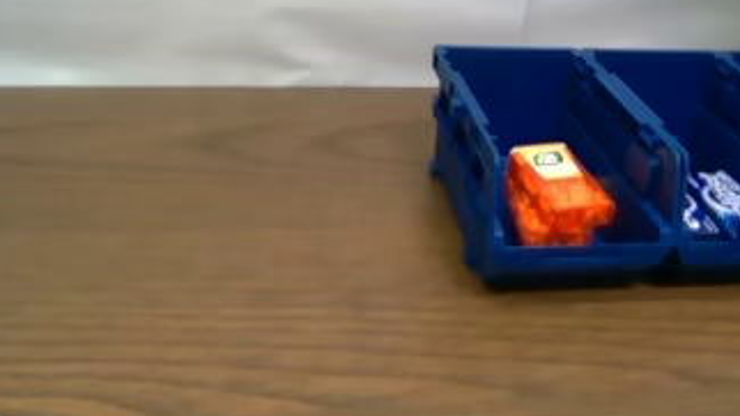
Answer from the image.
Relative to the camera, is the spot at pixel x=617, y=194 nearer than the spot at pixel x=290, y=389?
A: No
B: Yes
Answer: A
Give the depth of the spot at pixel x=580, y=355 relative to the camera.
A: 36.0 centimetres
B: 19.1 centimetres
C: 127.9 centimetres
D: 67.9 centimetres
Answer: A
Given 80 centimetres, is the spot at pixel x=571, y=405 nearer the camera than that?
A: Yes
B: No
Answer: A
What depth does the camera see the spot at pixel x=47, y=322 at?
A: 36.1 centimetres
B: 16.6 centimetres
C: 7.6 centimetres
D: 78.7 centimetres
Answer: A
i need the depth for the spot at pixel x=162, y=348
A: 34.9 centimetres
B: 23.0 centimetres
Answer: A
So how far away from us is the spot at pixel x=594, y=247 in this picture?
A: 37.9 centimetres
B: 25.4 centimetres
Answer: A
